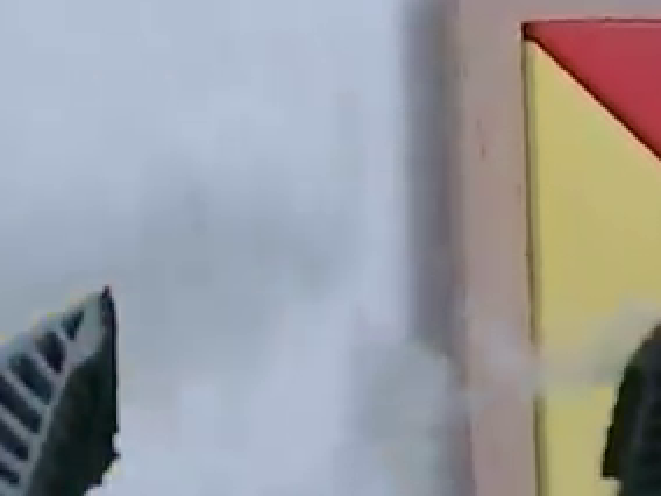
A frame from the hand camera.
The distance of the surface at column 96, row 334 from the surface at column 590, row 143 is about three inches.
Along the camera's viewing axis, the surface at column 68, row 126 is six inches out.
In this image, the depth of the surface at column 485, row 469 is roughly seven inches.
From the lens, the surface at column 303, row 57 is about seven inches away.
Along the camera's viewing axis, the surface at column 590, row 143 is seven inches out.
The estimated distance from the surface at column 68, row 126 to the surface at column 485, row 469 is three inches.
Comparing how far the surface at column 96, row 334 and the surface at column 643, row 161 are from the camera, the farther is the surface at column 643, row 161.
